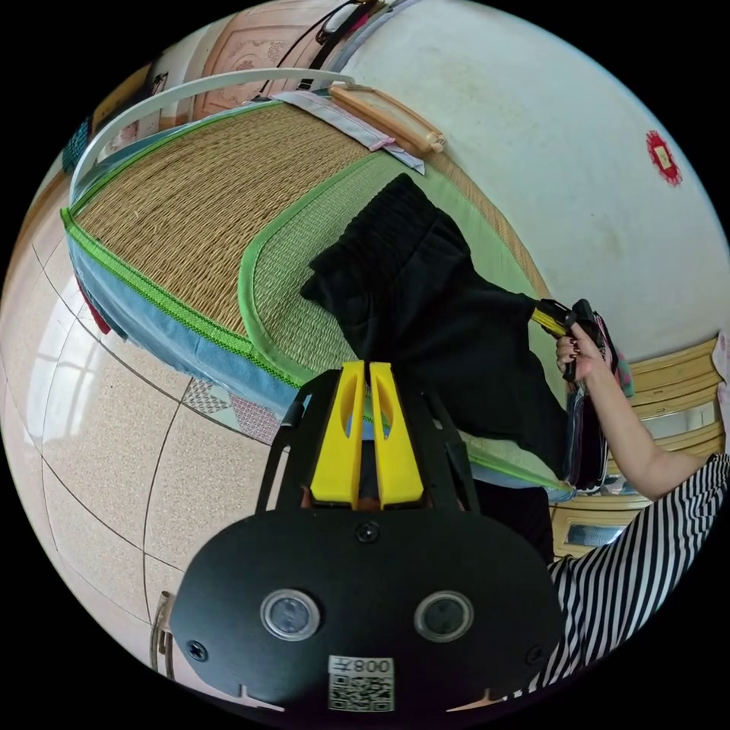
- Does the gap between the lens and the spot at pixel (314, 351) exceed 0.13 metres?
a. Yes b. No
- a
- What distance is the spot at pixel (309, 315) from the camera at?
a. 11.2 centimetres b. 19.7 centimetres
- b
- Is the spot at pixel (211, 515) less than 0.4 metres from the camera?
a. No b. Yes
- a
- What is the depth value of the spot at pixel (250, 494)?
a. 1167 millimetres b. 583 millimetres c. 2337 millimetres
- b
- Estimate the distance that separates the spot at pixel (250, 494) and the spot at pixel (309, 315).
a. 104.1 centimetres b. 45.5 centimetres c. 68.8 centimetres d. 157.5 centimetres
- c
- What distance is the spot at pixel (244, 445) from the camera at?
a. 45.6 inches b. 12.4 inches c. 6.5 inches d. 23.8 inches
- d
